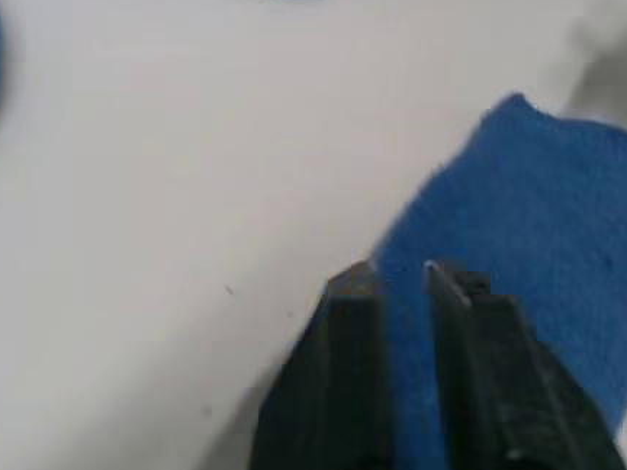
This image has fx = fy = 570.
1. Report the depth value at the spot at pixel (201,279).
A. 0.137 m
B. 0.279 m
A. 0.137 m
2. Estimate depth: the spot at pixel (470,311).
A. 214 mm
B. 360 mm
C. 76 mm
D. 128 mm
C. 76 mm
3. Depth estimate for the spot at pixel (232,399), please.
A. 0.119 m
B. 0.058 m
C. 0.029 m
A. 0.119 m
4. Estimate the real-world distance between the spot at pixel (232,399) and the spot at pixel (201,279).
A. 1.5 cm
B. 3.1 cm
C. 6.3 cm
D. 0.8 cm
B. 3.1 cm
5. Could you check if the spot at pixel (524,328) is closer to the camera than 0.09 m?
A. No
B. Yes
B. Yes
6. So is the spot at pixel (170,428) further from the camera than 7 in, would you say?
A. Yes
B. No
B. No
